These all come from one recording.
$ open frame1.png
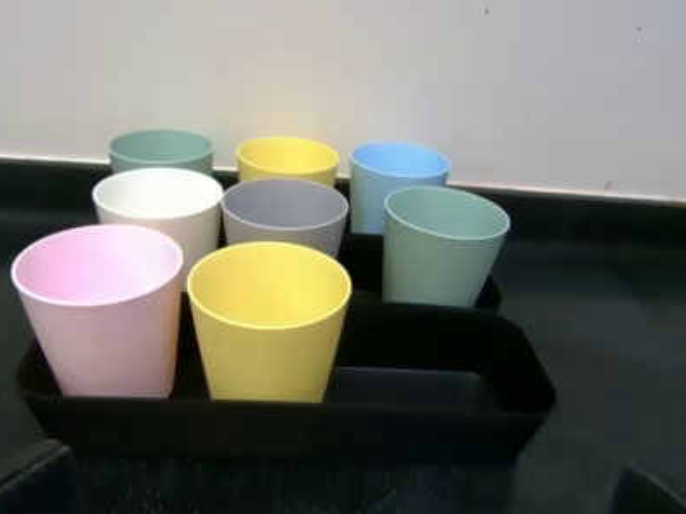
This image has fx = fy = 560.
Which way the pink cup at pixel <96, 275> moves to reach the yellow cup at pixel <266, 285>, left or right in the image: right.
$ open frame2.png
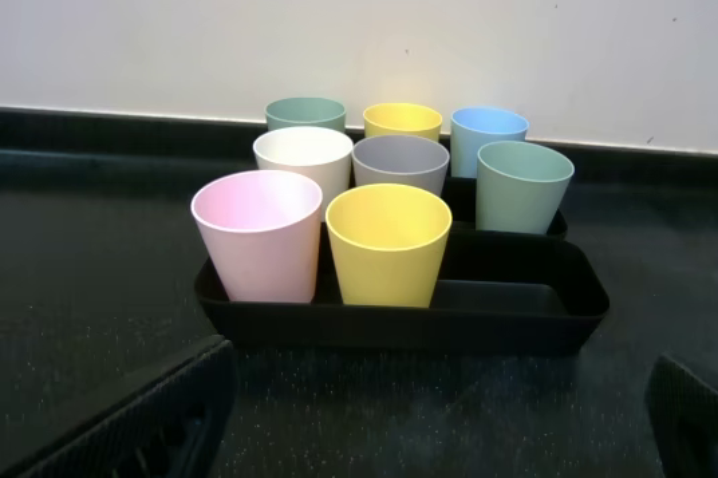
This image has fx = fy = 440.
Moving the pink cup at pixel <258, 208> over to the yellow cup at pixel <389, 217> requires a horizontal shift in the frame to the right.
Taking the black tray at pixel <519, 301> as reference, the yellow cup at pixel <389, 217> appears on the left side in the photo.
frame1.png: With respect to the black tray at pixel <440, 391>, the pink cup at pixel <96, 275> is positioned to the left in the frame.
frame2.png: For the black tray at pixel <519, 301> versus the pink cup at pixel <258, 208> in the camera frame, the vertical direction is down.
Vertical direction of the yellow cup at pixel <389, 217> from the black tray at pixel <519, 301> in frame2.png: up
